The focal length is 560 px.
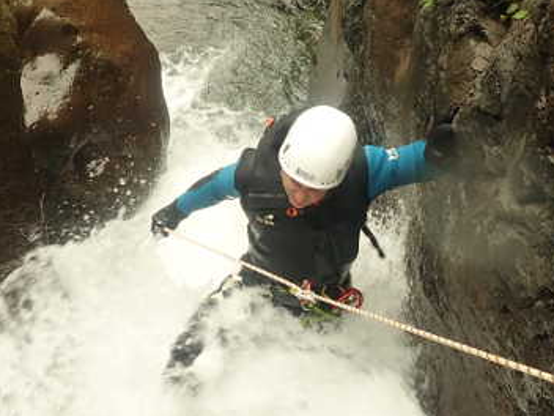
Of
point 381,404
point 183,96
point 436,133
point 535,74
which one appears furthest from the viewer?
point 183,96

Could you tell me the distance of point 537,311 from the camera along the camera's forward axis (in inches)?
95.8

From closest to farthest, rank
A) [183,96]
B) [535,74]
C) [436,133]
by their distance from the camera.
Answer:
[535,74] → [436,133] → [183,96]

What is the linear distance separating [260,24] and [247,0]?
0.74 m

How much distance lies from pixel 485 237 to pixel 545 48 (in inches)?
36.4

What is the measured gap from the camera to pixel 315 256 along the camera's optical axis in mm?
3597

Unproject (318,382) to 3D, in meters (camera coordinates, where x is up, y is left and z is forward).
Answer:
(-1.33, -0.32, 4.25)

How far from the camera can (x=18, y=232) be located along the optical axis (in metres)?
4.74

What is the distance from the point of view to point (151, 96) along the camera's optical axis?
224 inches

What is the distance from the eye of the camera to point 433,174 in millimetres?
3049

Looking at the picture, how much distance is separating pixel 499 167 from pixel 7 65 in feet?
11.3

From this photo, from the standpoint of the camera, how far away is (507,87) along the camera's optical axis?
8.19 feet

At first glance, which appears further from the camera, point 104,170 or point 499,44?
point 104,170

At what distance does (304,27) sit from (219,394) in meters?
6.11

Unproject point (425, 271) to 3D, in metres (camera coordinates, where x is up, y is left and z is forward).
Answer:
(-0.42, -0.99, 3.67)

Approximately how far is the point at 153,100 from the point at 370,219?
8.19 ft

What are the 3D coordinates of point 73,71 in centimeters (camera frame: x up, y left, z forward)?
(117, 174, 488)

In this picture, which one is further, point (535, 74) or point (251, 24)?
point (251, 24)

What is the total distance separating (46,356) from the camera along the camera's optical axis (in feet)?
14.9

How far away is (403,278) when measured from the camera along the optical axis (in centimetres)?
429

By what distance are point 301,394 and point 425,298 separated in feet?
4.04

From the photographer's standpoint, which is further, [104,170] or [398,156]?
[104,170]

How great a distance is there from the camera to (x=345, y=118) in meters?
2.95
